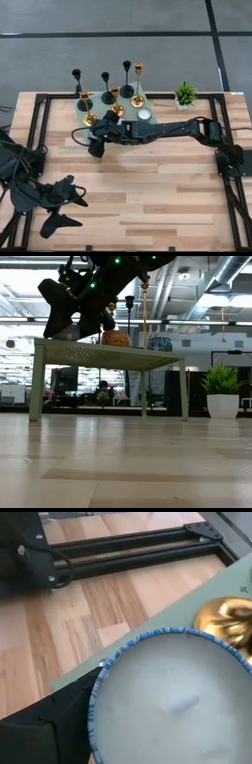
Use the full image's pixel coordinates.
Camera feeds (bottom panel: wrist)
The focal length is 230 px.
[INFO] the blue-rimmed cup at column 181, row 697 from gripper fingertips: 1.2 inches
